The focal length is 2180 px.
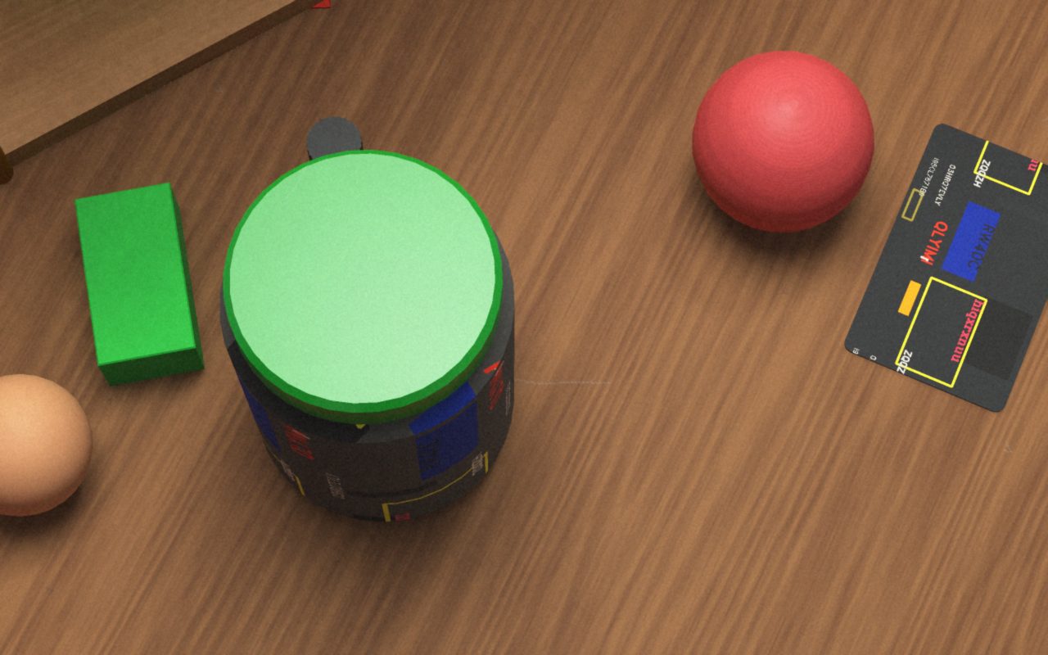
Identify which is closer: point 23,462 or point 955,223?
point 23,462

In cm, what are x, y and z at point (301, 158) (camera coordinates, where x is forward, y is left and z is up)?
(71.2, 7.3, 5.5)

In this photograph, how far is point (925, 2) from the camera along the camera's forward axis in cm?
73.1

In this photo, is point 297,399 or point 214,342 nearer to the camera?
point 297,399

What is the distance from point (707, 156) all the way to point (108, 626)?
0.763 feet

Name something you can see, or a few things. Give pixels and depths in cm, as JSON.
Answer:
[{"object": "card", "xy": [960, 271], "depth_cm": 70.0}, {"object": "block", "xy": [138, 284], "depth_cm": 67.4}]

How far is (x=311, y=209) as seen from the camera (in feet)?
1.909

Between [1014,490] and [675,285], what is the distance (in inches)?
4.87

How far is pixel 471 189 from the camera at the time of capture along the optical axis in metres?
0.709

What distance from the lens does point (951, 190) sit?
709 millimetres

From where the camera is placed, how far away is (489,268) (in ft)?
1.893

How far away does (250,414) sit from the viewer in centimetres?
68.4

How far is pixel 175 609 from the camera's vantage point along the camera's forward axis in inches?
26.15

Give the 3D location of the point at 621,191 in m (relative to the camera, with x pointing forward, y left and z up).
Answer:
(0.709, -0.032, 0.044)

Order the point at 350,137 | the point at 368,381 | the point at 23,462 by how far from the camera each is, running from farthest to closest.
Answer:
the point at 350,137 → the point at 23,462 → the point at 368,381

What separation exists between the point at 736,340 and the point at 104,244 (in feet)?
0.658

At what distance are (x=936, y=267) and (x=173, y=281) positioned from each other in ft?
0.795

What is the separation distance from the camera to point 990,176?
0.710 meters
